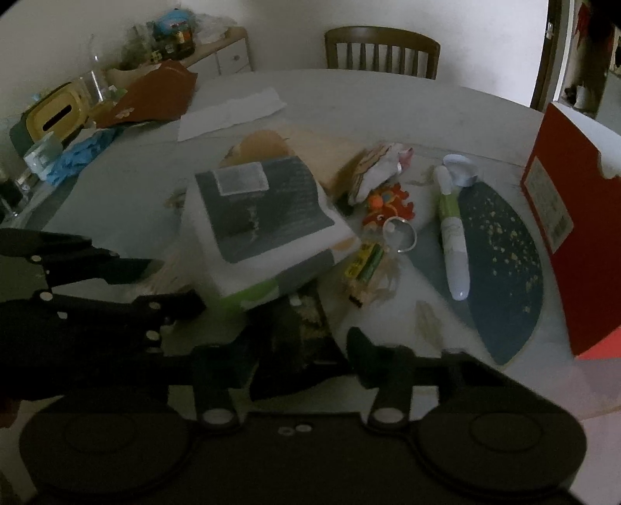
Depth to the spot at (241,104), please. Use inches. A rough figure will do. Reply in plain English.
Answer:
The depth is 16 inches.
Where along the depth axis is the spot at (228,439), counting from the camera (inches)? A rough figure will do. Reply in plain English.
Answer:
About 2 inches.
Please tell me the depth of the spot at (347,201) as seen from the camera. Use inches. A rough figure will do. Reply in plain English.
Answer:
Approximately 9 inches.
